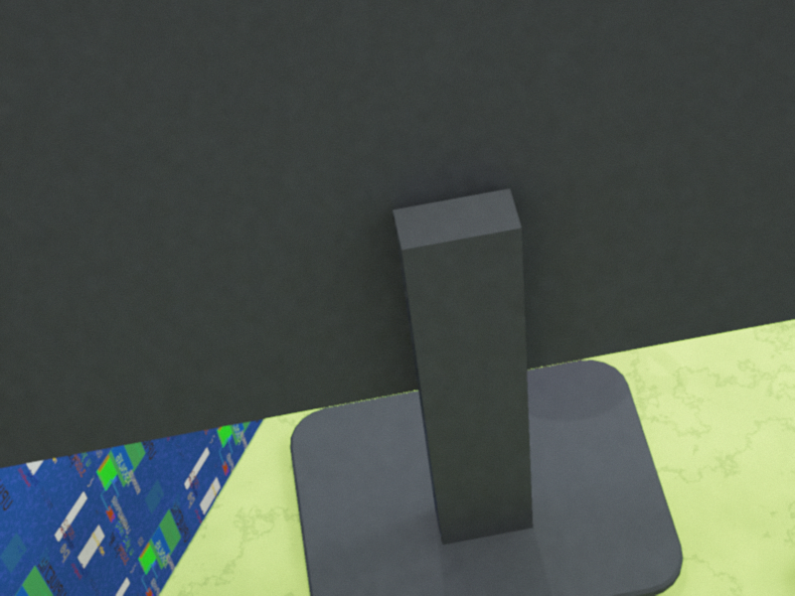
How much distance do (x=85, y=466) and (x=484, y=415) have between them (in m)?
0.574

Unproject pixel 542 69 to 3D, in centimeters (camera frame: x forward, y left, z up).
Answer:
(61.0, -6.2, 9.8)

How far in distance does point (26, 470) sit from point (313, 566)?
1.253ft

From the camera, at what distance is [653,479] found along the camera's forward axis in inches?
34.19

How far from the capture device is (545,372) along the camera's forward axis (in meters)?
0.925

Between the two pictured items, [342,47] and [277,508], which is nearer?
[342,47]

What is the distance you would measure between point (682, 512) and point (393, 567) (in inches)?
7.00

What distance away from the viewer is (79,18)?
55.2cm

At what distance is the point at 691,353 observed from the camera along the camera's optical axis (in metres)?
0.937

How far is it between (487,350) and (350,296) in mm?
73

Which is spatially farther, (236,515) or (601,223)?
(236,515)

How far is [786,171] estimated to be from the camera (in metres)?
0.686

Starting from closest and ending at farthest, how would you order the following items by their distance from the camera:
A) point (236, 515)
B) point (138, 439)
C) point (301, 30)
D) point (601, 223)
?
point (301, 30)
point (601, 223)
point (138, 439)
point (236, 515)

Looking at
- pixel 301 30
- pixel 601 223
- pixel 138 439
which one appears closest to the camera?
pixel 301 30

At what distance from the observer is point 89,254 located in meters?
0.653

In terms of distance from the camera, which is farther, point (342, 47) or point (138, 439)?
point (138, 439)

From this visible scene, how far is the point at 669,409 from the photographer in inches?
35.85

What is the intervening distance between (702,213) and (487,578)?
0.870 feet

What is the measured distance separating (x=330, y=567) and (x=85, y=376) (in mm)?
213

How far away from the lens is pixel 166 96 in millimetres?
589

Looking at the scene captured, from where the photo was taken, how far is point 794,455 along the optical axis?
88.1 centimetres

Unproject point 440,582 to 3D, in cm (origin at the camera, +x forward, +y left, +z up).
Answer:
(83.8, -2.5, -16.7)

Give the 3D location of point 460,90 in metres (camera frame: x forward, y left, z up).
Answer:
(0.612, -0.027, 0.089)
